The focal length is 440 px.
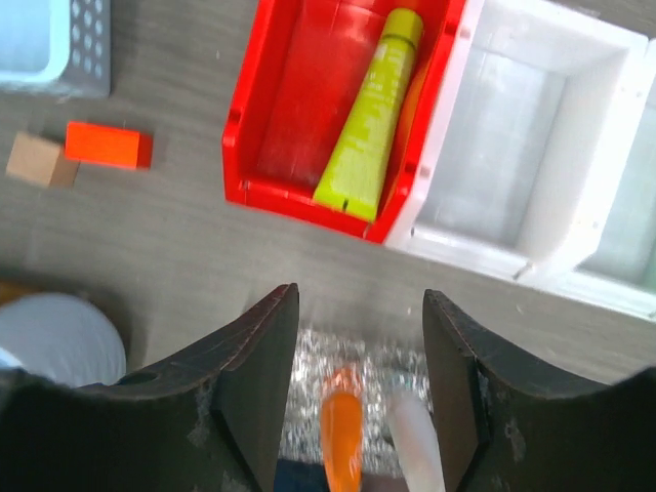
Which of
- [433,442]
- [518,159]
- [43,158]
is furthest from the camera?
[518,159]

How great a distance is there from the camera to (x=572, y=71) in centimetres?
32.5

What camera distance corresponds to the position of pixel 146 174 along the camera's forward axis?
35.7 centimetres

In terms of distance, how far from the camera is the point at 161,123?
13.87 inches

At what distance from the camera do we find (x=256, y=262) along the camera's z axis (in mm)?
364

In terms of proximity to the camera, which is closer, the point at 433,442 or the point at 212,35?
the point at 433,442

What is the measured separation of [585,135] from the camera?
0.289 m

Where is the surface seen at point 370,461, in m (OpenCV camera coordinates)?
(0.036, 0.180, 0.366)

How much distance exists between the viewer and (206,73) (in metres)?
0.348

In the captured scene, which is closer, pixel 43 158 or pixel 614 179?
pixel 614 179

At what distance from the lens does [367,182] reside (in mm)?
310

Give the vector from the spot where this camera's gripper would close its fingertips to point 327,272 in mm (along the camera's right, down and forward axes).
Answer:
(-10, 4, 215)

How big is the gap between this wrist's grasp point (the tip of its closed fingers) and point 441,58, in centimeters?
18.9

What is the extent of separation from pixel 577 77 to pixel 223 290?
32.2 cm

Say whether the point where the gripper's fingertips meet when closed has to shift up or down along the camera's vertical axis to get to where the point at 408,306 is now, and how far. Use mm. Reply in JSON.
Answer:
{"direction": "down", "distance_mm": 34}

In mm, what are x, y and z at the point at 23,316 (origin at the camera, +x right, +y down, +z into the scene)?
(-190, 44, 292)

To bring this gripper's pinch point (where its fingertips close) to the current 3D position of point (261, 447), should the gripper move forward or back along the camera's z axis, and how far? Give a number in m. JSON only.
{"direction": "back", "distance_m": 0.049}

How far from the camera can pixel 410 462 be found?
0.815ft

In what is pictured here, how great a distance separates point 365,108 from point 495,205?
5.35 inches

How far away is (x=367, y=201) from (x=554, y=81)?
18.7 cm

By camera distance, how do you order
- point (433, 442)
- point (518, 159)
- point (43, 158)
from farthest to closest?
point (518, 159) → point (43, 158) → point (433, 442)

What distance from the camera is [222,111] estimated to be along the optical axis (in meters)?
0.351

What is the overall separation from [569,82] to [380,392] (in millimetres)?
294

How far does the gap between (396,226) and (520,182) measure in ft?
0.407

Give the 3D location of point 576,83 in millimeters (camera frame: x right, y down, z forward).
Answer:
(189, -124, 320)

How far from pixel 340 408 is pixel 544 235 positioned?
18.9cm
